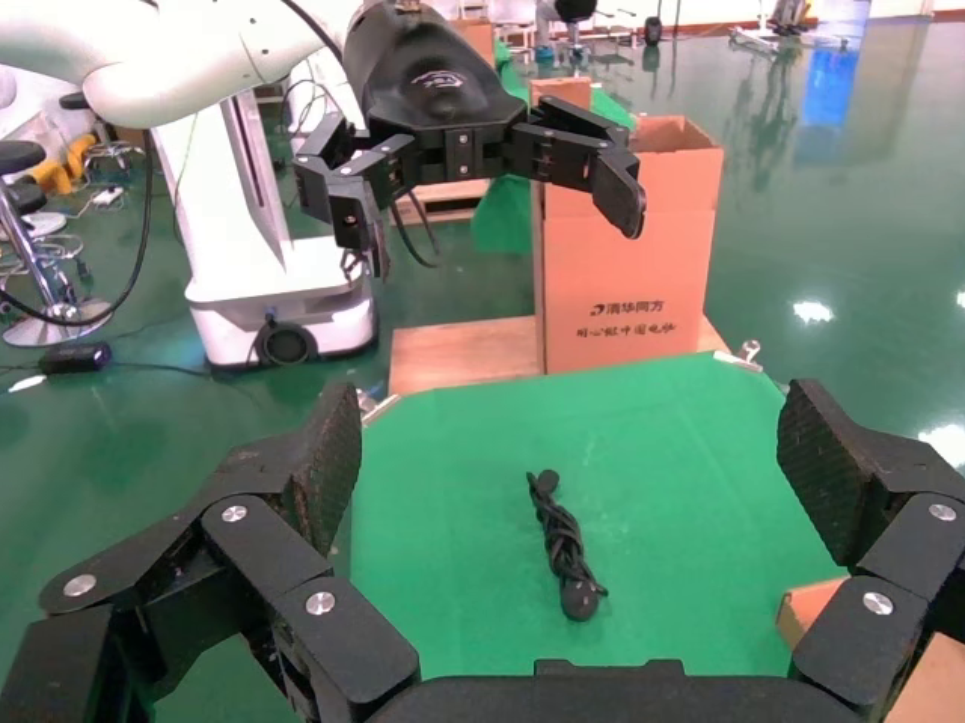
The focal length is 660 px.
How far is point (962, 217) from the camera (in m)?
2.824
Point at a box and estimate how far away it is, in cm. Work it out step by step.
Position in the image: (618, 285)
Endpoints: (536, 248), (712, 240)
Size in pixels = sqrt((712 - 536)^2 + (248 - 240)^2) = 176 px
Physical size ≈ 41.3 cm
Distance = focal length * physical size / size in pixels = 660 * 41.3 / 176 = 154.9 cm
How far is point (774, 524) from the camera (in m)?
0.732
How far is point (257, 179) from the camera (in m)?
2.058
